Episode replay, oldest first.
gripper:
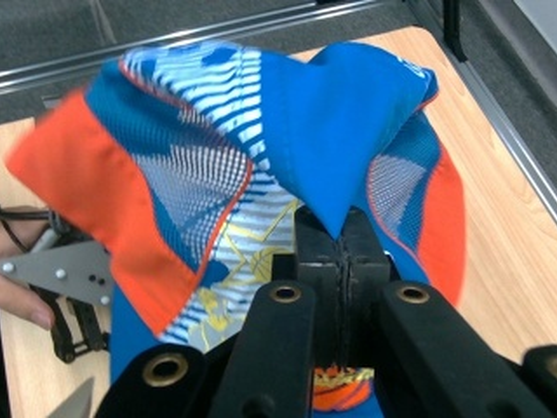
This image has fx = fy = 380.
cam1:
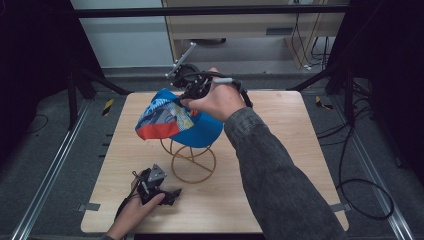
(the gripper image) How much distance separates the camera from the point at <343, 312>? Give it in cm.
About 8.1 cm from the camera.
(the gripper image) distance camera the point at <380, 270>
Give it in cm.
It's 7.8 cm away.
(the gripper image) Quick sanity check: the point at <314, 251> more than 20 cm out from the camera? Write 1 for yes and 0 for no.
0
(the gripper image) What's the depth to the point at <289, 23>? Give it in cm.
Looks like 135.2 cm.
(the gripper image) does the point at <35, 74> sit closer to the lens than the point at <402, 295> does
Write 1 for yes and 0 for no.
0
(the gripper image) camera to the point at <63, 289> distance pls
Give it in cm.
Maybe 25.1 cm.
